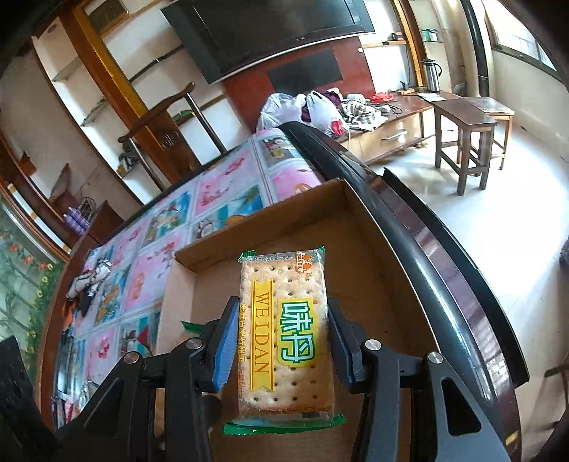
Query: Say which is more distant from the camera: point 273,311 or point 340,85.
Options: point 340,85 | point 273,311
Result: point 340,85
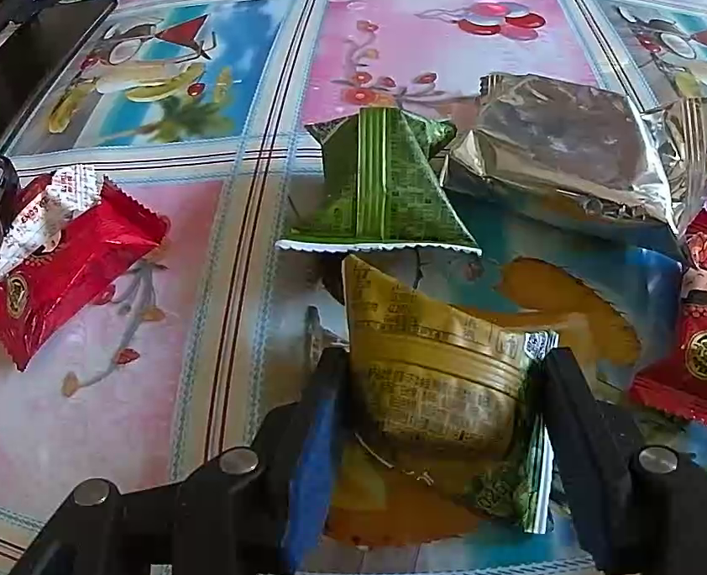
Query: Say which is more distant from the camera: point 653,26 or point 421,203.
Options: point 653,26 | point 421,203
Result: point 653,26
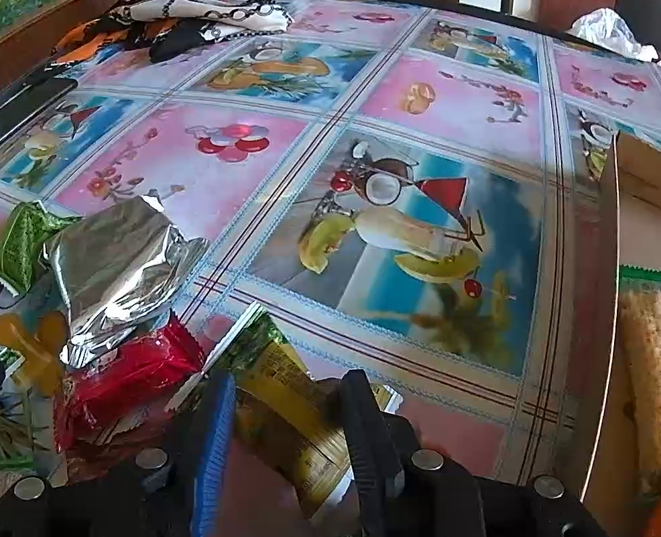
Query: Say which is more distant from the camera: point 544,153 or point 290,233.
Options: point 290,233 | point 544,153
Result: point 544,153
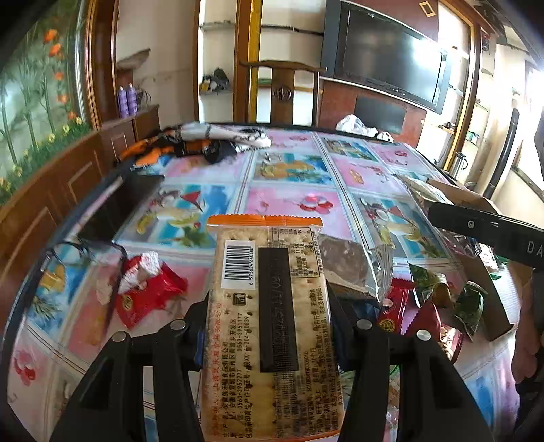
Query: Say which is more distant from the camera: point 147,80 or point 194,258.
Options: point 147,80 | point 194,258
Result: point 147,80
